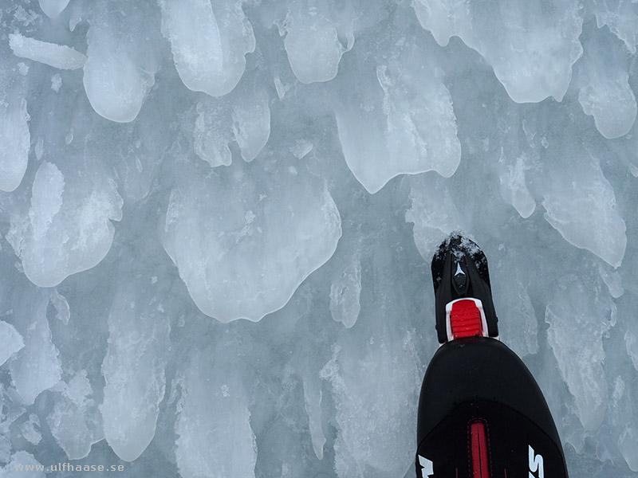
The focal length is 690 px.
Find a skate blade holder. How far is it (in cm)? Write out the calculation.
Position in the image: (466, 319)
Endpoints: (445, 311), (498, 338)
Apparent size = √((498 − 445)² + (338 − 311)²) = 59 px
True size ≈ 4.5 cm
Distance = focal length × true size ÷ apparent size = 690 × 4.5 ÷ 59 = 52.6 cm
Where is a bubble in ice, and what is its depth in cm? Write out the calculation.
Position in the image: (250, 235)
Endpoints: (179, 273), (329, 193)
Apparent size = √((329 − 179)² + (273 − 193)²) = 170 px
True size ≈ 12.6 cm
Distance = focal length × true size ÷ apparent size = 690 × 12.6 ÷ 170 = 51.1 cm
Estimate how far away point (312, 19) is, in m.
0.518
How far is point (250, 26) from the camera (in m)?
0.521
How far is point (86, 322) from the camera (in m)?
0.525
